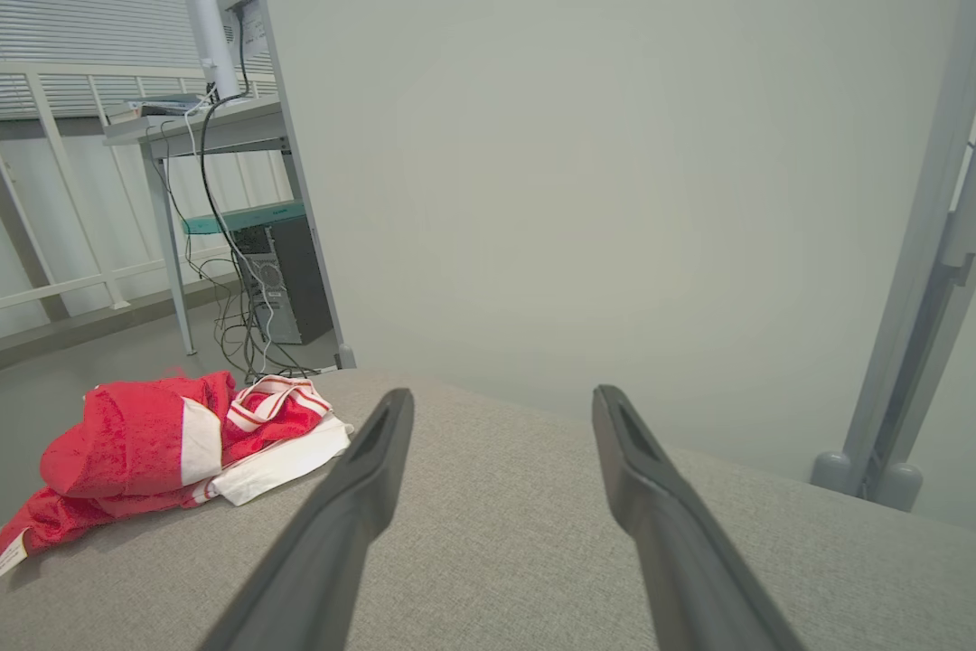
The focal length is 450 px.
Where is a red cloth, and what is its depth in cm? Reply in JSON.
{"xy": [163, 430], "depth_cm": 32.8}
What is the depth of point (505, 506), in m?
0.325
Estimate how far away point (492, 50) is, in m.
0.612
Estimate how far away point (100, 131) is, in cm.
190.6
